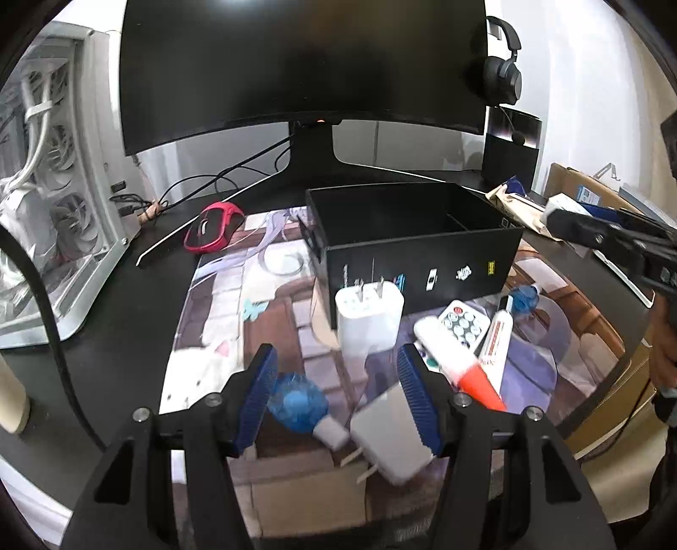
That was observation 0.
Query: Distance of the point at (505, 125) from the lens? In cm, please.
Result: 39.7cm
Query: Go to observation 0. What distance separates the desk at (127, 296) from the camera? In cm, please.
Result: 23.4cm
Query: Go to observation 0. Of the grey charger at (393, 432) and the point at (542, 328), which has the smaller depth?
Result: the grey charger at (393, 432)
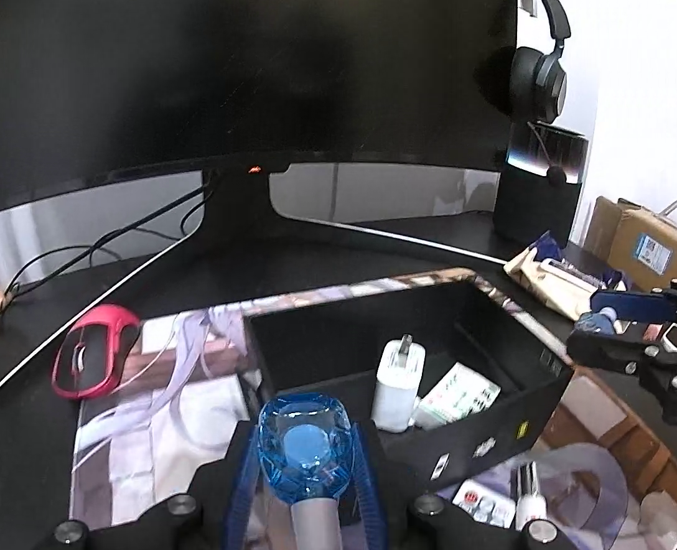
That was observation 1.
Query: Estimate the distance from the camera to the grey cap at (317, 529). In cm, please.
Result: 9.4cm
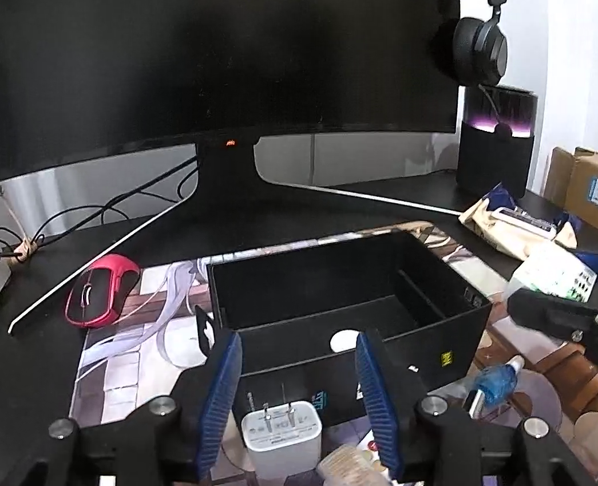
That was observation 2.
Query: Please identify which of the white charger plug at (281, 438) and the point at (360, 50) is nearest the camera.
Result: the white charger plug at (281, 438)
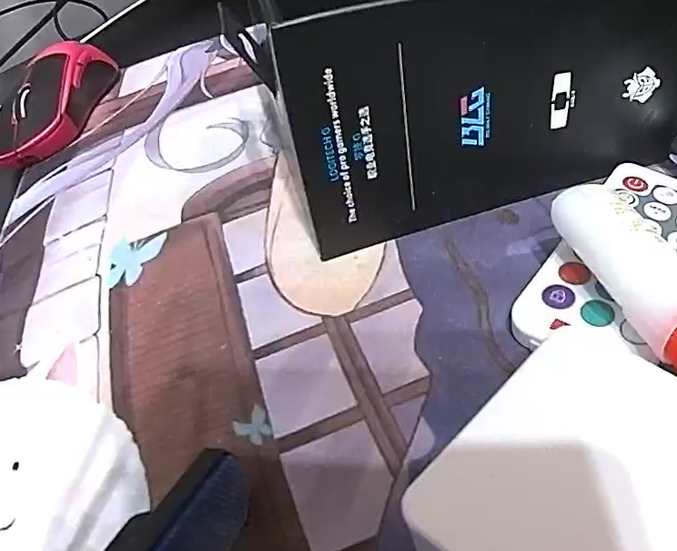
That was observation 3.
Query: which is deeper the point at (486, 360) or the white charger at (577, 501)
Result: the point at (486, 360)
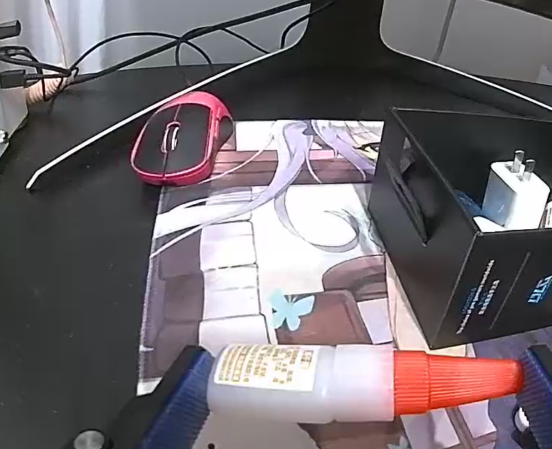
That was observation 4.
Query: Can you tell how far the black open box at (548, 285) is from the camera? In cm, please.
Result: 17.7cm
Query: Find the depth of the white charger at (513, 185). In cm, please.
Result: 23.0cm
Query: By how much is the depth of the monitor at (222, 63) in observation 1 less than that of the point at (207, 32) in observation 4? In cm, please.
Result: 15.7cm
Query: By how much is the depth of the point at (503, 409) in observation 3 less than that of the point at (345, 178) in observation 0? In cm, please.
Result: 39.8cm
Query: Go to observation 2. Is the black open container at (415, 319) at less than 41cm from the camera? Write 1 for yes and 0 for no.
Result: 1
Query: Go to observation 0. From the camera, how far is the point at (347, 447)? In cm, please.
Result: 12.6cm
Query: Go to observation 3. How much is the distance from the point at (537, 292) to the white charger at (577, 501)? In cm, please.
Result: 6.6cm
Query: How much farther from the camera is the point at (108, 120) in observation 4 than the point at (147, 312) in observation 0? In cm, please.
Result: 16.7cm
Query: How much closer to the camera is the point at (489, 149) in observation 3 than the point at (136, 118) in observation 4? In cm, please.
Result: 19.7cm
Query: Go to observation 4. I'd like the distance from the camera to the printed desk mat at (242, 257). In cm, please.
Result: 24.4cm
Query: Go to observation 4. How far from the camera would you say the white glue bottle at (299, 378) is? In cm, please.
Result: 10.5cm
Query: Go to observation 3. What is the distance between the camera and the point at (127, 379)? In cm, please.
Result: 15.0cm
